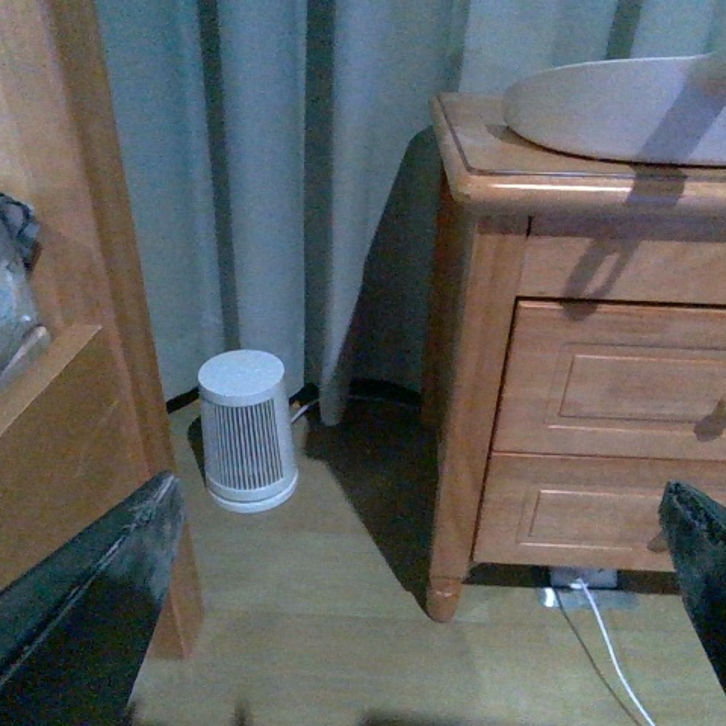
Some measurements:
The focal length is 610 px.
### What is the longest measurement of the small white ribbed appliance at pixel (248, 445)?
0.227 m

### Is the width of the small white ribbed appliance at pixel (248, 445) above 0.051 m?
Yes

